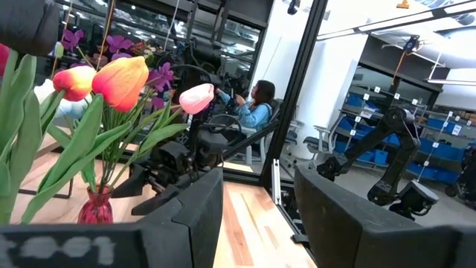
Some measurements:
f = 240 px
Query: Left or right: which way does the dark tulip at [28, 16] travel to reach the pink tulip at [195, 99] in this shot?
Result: right
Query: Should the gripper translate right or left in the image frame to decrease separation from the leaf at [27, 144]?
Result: left
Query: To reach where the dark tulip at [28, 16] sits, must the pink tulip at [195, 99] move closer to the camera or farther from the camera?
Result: closer
